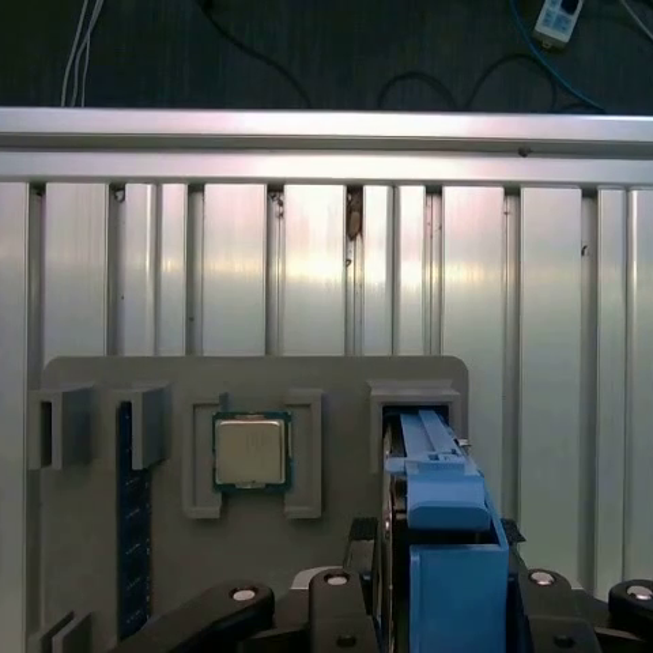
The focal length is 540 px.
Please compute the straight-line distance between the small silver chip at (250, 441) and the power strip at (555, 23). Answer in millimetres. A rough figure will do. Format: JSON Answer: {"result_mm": 1173}
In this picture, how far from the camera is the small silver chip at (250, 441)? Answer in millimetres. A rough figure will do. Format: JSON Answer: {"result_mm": 250}
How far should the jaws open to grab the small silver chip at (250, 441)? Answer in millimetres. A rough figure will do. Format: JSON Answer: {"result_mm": 32}
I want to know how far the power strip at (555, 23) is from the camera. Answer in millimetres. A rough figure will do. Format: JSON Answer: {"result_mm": 1106}
